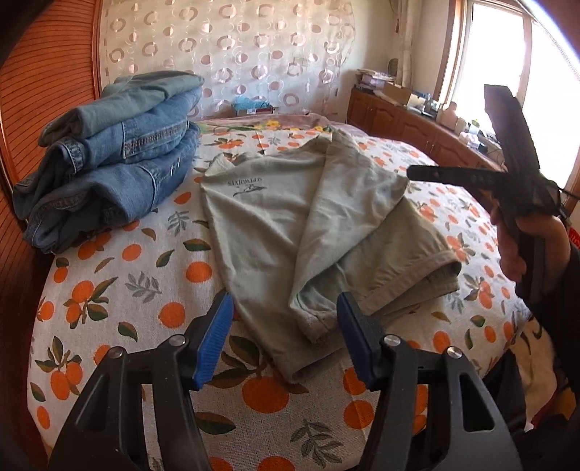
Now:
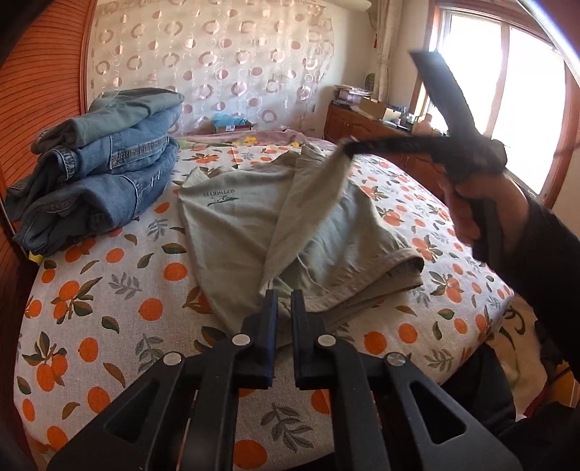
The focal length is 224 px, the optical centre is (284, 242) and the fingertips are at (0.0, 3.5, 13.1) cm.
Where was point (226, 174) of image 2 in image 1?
[253, 161]
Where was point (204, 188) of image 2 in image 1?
[228, 176]
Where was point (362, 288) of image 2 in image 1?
[402, 291]
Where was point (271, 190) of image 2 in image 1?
[300, 179]
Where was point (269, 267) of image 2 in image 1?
[301, 267]
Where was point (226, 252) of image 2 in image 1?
[255, 250]
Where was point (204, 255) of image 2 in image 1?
[230, 254]
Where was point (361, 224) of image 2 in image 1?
[399, 222]
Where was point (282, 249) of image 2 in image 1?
[316, 247]
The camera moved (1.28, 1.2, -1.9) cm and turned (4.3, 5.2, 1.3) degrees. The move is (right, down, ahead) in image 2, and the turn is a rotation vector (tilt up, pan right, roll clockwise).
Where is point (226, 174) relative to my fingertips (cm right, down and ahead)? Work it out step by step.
In image 1: (253, 161)
Lens distortion: small
Without the rotation = (253, 161) rotated by (-4.3, -5.2, -1.3) degrees = (231, 179)
Parallax in x = 231 - 226 = 5 px, too small to triangulate
Depth ≈ 28.1 cm
Right of the camera ≈ -7.7 cm
Down from the camera ≈ -9.1 cm
From the fingertips = (right, down, depth) - fingertips = (-7.7, -9.1, 28.1) - (0.0, 3.5, 13.1) = (-7.7, -12.6, 15.0) cm
Would the fingertips close on that exact spot? no
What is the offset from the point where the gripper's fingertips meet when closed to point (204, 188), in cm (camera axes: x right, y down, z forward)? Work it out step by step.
In image 1: (228, 176)
Lens distortion: small
Without the rotation = (228, 176) rotated by (-4.3, -5.2, -1.3) degrees = (206, 194)
Parallax in y = 194 - 188 = 6 px, too small to triangulate
Depth ≈ 26.1 cm
Right of the camera ≈ -10.1 cm
Down from the camera ≈ -6.8 cm
From the fingertips = (right, down, depth) - fingertips = (-10.1, -6.8, 26.1) - (0.0, 3.5, 13.1) = (-10.1, -10.3, 13.0) cm
Would the fingertips close on that exact spot? no
